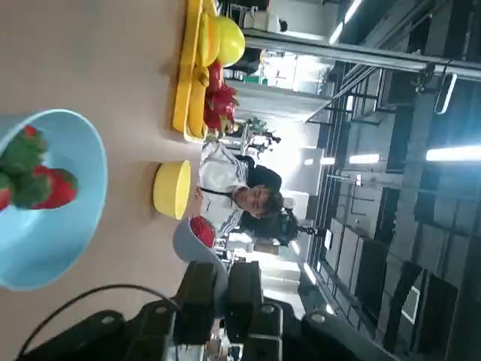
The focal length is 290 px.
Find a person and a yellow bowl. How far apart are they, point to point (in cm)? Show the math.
Person: at (240, 192), depth: about 169.8 cm
Yellow bowl: at (173, 189), depth: about 52.0 cm
Offset across the image: about 11.9 cm
Depth offset = 169.8 - 52.0 = 117.8 cm
Distance = sqrt(offset across the image^2 + depth offset^2) = sqrt(11.9^2 + 117.8^2) = 118.4 cm
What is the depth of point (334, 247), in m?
6.49
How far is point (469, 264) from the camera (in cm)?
305.4
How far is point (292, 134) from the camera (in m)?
6.53
